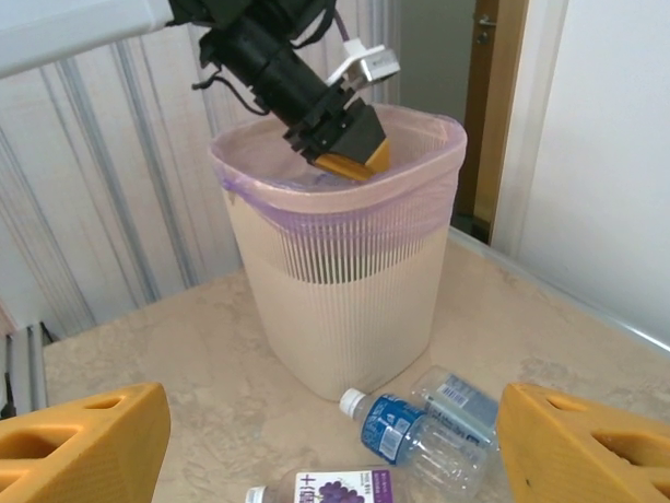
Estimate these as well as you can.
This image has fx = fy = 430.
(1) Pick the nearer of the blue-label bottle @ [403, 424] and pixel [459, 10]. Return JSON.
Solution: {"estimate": "blue-label bottle @ [403, 424]"}
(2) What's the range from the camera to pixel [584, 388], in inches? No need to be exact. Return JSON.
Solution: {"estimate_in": 21}
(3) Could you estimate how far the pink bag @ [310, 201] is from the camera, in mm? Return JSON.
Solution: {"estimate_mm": 360}
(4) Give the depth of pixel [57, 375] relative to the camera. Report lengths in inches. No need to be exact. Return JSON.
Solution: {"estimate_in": 24}
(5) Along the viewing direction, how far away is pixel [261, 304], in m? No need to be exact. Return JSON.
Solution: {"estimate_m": 0.55}
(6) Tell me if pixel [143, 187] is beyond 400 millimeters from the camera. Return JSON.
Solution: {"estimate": true}
